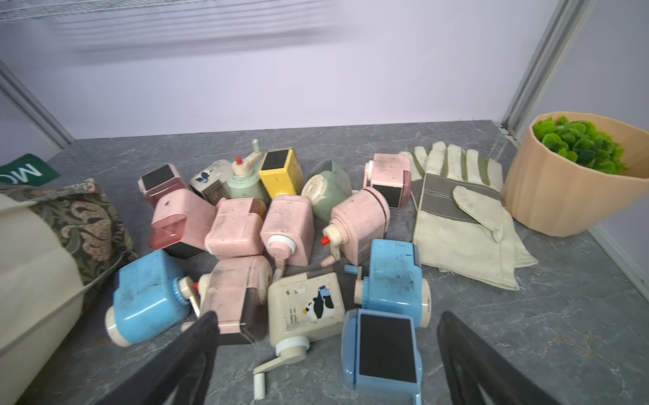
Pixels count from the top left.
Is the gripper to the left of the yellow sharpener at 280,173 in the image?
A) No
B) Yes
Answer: A
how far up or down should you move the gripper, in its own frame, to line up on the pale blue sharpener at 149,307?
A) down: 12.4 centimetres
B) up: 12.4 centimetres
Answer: A
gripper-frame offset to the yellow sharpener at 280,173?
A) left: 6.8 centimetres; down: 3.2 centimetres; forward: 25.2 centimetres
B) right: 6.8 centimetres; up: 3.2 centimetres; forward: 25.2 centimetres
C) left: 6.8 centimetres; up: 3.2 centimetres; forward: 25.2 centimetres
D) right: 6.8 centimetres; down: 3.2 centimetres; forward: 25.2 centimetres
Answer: A
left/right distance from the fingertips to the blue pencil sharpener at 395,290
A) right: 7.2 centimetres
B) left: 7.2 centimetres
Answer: A
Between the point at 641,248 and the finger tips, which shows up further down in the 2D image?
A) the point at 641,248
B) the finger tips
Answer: B
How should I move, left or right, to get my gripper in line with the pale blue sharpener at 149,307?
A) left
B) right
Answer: A
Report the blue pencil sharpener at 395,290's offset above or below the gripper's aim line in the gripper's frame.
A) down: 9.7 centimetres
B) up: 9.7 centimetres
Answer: A
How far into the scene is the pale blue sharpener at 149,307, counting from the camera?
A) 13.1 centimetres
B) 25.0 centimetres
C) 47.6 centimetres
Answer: B
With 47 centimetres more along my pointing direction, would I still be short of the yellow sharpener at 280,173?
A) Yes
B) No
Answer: B
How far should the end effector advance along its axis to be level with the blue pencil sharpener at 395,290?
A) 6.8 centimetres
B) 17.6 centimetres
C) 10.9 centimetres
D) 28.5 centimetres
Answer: C
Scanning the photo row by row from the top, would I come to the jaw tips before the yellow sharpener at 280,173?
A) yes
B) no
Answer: B
